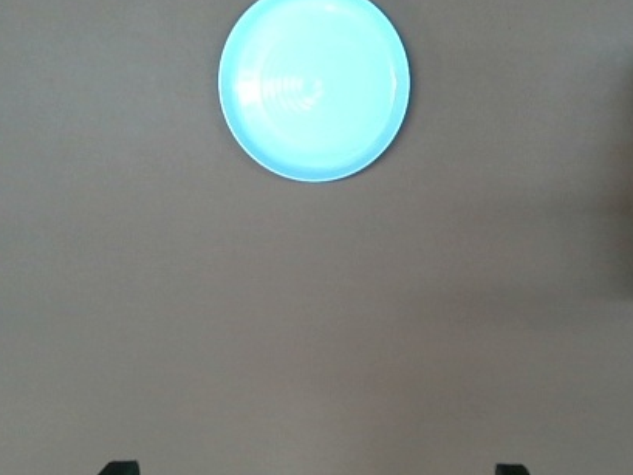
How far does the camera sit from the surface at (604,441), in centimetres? 64.3 cm.
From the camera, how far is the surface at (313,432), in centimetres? 67.3 cm.
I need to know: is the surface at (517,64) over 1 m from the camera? No.
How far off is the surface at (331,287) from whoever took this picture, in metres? 0.641 m.
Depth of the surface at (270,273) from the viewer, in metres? 0.646 m.
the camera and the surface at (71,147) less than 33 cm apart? No.
